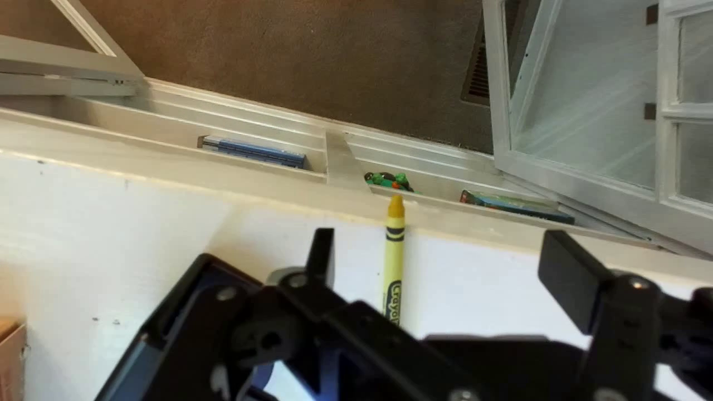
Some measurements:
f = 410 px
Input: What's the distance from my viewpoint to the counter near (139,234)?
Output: 183 millimeters
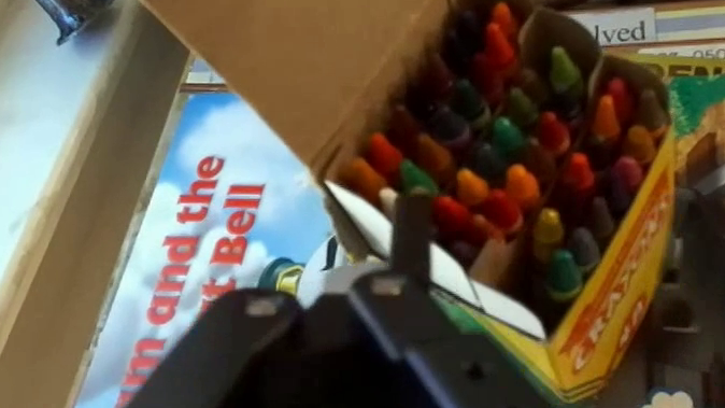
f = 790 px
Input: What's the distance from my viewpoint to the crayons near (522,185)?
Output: 192 millimeters
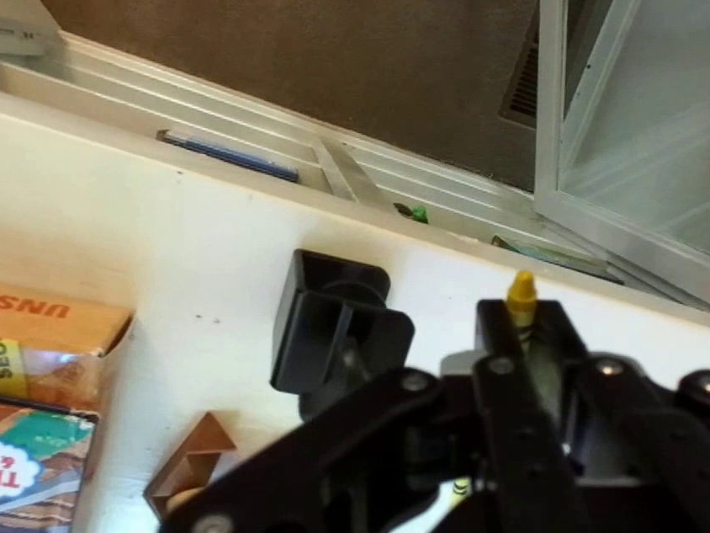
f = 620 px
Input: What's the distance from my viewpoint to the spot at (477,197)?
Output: 1362 millimeters
